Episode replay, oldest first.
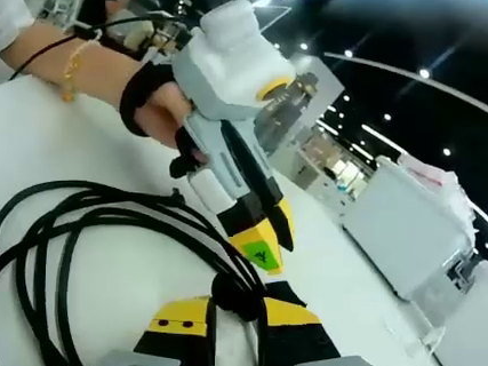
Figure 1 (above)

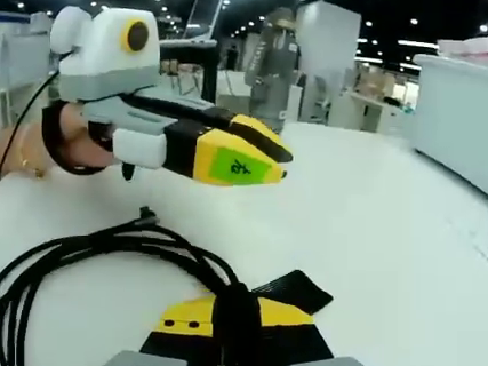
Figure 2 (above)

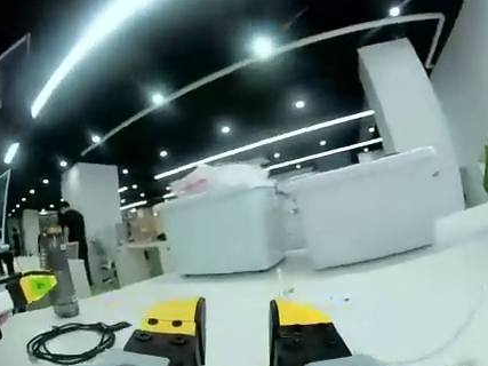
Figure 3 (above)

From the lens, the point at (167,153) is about 538.5 cm away.
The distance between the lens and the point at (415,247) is 47.8 cm.
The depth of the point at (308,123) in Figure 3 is 493.3 cm.
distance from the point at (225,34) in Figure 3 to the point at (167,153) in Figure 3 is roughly 349.1 cm
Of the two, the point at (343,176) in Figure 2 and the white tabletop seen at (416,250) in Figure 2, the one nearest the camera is the white tabletop seen at (416,250) in Figure 2.
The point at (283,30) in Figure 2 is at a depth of 35.3 cm.
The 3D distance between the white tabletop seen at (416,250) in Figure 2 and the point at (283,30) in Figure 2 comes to 38.3 cm.
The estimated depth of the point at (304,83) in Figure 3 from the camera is 361.1 cm.
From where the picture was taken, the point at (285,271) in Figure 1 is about 24.9 cm away.
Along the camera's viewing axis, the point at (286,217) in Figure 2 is 21.3 cm out.
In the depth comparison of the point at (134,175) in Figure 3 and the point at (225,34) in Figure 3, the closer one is the point at (225,34) in Figure 3.
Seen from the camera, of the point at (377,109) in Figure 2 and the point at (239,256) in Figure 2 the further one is the point at (377,109) in Figure 2.
